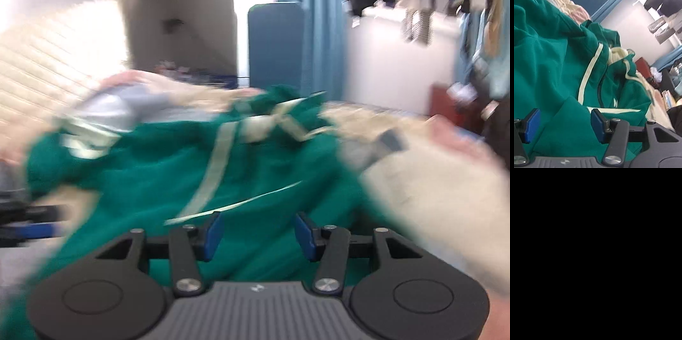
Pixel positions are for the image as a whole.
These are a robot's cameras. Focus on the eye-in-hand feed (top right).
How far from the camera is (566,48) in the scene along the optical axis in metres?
0.445

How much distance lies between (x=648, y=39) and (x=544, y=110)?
2.444 metres

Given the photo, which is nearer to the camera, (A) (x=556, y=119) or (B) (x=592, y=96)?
(A) (x=556, y=119)

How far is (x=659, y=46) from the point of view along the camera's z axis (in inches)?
96.73

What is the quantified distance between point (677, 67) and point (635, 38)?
83.7 cm

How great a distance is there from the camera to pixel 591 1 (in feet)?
4.071

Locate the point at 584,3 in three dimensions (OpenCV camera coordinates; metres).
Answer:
(-0.090, -0.681, 1.247)

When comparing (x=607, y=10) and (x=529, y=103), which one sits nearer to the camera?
(x=529, y=103)

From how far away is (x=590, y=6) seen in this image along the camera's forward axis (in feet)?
4.148

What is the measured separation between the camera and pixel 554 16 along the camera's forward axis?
406 millimetres

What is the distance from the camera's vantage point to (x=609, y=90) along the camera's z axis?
49.1 centimetres

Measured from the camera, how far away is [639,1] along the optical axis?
207.3 cm

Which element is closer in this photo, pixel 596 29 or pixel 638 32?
pixel 596 29

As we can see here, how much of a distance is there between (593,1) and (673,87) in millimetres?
1474

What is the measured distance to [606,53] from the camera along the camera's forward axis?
0.502 metres

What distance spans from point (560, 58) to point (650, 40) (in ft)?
7.715

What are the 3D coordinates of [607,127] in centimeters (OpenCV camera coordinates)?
(0.7, 3.0, 11.1)
